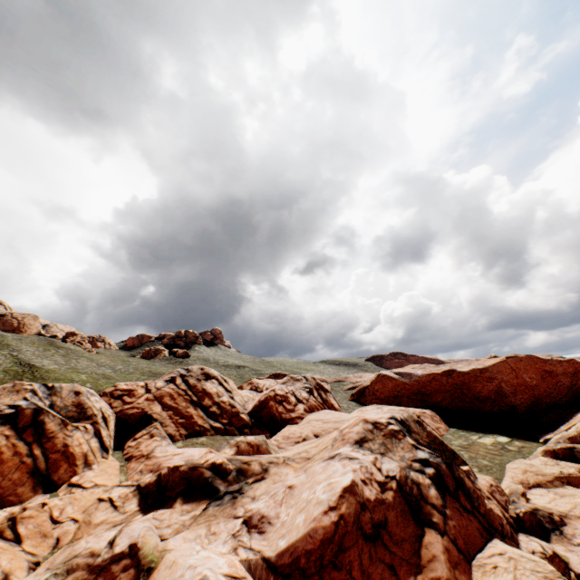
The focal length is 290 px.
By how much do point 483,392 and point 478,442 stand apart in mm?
13616

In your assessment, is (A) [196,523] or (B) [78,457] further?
(B) [78,457]

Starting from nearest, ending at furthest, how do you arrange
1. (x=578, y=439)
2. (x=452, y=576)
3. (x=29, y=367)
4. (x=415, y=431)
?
(x=452, y=576) → (x=415, y=431) → (x=578, y=439) → (x=29, y=367)

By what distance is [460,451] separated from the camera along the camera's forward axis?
30.8 metres

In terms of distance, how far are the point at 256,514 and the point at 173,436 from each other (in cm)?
1739

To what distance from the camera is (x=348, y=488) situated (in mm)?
12477

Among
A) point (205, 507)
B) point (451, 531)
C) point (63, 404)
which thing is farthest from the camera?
point (63, 404)

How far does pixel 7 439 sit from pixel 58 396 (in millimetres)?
5548

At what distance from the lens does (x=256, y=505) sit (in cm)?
1596

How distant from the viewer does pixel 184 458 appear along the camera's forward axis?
70.2 feet

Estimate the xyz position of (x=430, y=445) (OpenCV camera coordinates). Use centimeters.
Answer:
(931, 1033, 1928)

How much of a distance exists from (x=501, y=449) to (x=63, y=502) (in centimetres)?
3998

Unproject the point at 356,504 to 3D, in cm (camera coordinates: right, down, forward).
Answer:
(280, 900, 1217)

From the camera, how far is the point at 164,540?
14477 mm

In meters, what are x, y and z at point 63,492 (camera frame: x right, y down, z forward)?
(-14.96, 13.40, 19.19)

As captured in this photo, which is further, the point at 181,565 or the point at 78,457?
the point at 78,457

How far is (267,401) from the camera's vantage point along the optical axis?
35.3 m

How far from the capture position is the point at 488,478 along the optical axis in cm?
1930

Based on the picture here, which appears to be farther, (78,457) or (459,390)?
(459,390)

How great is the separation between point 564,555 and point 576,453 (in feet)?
50.6

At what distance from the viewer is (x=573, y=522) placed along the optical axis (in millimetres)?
16844

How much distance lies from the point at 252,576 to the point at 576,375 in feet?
199

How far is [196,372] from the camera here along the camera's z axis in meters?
39.3
